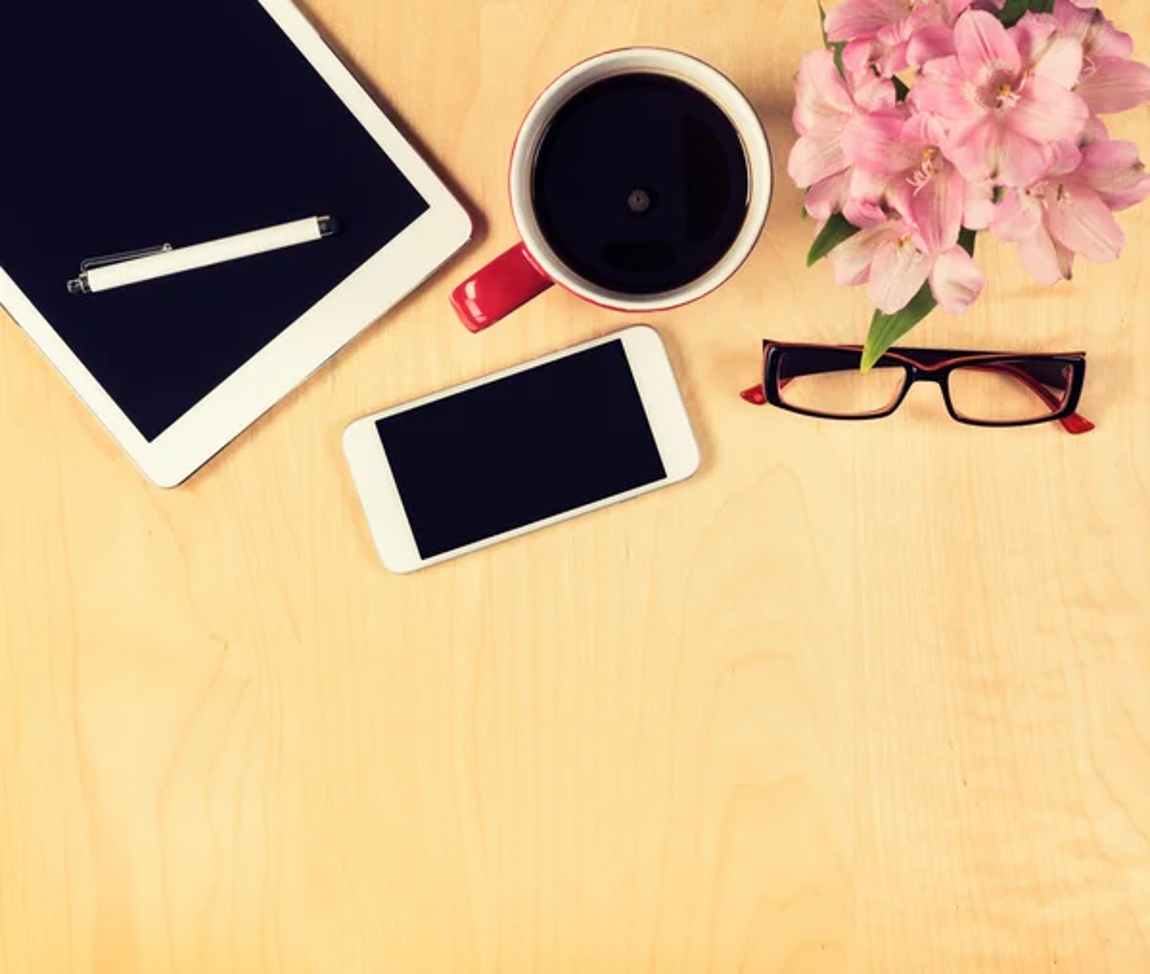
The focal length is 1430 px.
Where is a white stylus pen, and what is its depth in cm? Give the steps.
Location: (194, 255)
Edges: (68, 282), (338, 225)
Size in pixels = sqrt((338 - 68)^2 + (282 - 225)^2) = 276 px
Actual size ≈ 10.1 cm
Distance = focal length * actual size / size in pixels = 1430 * 10.1 / 276 = 52.3 cm
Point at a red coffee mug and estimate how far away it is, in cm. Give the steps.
Location: (535, 248)
Edges: (462, 317), (742, 94)
Size in pixels = sqrt((742 - 462)^2 + (317 - 94)^2) = 358 px
Actual size ≈ 12.1 cm
Distance = focal length * actual size / size in pixels = 1430 * 12.1 / 358 = 48.3 cm
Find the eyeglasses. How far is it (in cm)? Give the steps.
Location: (903, 369)
Edges: (746, 392), (1080, 392)
Size in pixels = 1080 - 746 = 334 px
Actual size ≈ 12.8 cm
Distance = focal length * actual size / size in pixels = 1430 * 12.8 / 334 = 54.8 cm
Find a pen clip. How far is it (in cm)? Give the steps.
Location: (123, 257)
Edges: (81, 267), (171, 246)
Size in pixels = sqrt((171 - 81)^2 + (267 - 246)^2) = 92 px
Actual size ≈ 3.4 cm
Distance = focal length * actual size / size in pixels = 1430 * 3.4 / 92 = 52.8 cm
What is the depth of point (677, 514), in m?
0.547
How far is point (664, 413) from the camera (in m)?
0.541
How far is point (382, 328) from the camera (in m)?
0.539
